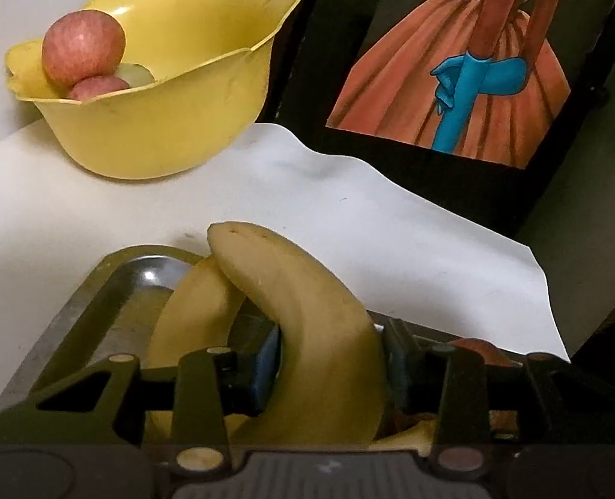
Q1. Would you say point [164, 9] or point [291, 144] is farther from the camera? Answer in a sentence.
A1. That would be point [291, 144].

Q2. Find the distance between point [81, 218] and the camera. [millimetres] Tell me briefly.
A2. Approximately 269 millimetres.

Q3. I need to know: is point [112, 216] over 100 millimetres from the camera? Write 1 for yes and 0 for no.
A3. 1

